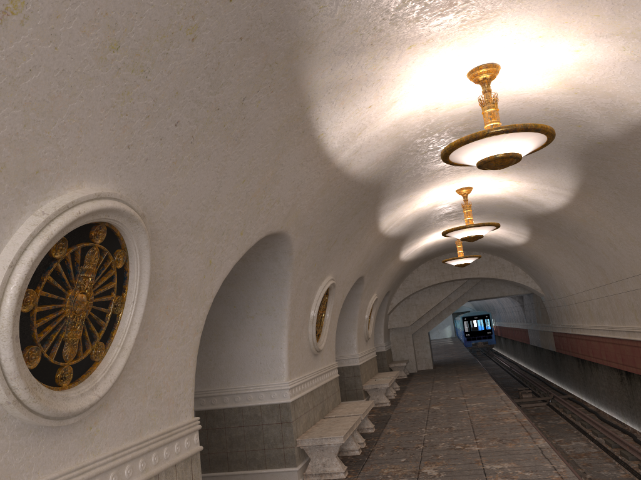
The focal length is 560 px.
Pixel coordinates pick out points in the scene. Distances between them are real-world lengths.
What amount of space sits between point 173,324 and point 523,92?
418 centimetres

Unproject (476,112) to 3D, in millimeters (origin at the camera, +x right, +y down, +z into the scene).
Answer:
(1753, -1430, 6231)

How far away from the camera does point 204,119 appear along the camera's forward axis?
3.40m

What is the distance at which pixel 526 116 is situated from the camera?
21.0 feet

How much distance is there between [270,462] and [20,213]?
17.6 ft

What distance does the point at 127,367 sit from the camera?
348 cm

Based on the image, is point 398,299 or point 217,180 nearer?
point 217,180

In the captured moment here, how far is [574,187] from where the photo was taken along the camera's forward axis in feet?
28.4

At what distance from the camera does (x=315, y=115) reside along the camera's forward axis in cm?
457

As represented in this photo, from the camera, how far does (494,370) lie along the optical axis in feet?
95.6

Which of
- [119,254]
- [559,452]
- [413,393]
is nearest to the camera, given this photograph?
[119,254]

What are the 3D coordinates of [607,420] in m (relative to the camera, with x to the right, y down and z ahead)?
(6.65, 4.20, 12.86)

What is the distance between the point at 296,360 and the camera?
24.6 ft

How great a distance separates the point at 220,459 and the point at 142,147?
521cm

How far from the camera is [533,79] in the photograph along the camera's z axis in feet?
17.8

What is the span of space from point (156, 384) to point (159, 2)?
249 centimetres

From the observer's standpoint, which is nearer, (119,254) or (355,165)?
(119,254)

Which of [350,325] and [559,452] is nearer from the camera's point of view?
[559,452]

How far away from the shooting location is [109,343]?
3.25m

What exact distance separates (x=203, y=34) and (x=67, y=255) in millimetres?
1329

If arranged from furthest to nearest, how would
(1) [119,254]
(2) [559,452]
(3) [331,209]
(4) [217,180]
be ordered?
(2) [559,452]
(3) [331,209]
(4) [217,180]
(1) [119,254]

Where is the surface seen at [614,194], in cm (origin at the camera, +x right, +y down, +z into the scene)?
(423, -66, 799)

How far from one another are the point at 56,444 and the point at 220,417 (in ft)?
14.7
